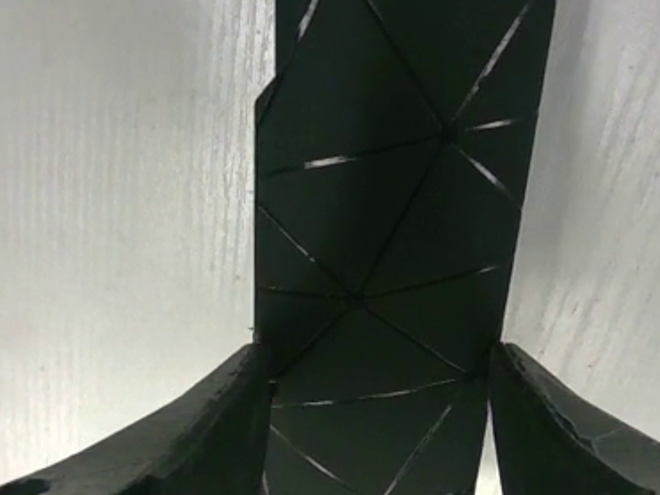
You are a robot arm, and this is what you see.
Which is at a greater distance from the camera, the spot at pixel (653, 494) or the spot at pixel (390, 348)? Reply in plain English.
Answer: Probably the spot at pixel (390, 348).
distance from the spot at pixel (461, 157) to the spot at pixel (64, 282)? Reply in plain English.
Answer: Approximately 12.5 cm.
hey which is further back, the spot at pixel (251, 139) or the spot at pixel (495, 162)
Reply in plain English.
Answer: The spot at pixel (251, 139) is the farther one.
Which is farther from the spot the photo was taken from, the spot at pixel (461, 157) or the spot at pixel (454, 472)? Reply in plain English.
Answer: That would be the spot at pixel (454, 472).
How far is the spot at pixel (64, 282) from where the picture was taken? Reply in plain English.
Answer: Around 20.3 cm.
How far is the spot at pixel (495, 162) away from the spot at pixel (454, 472)? Reply in plain English.
Answer: ~7.4 cm
